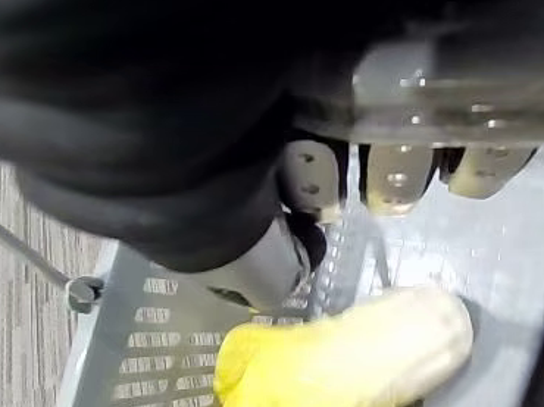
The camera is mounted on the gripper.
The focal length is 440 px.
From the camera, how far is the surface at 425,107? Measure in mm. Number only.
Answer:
66
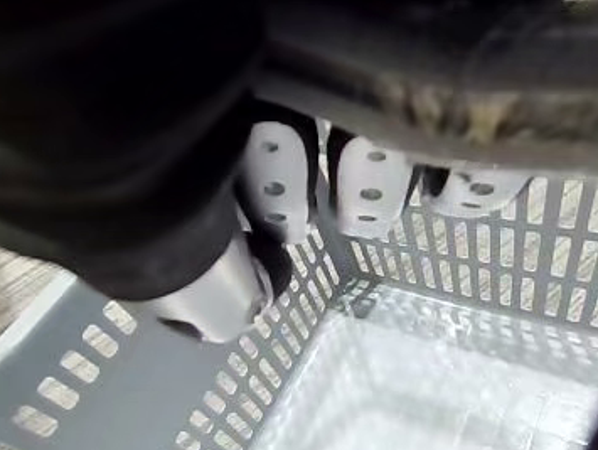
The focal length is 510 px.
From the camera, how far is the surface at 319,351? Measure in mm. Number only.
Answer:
342
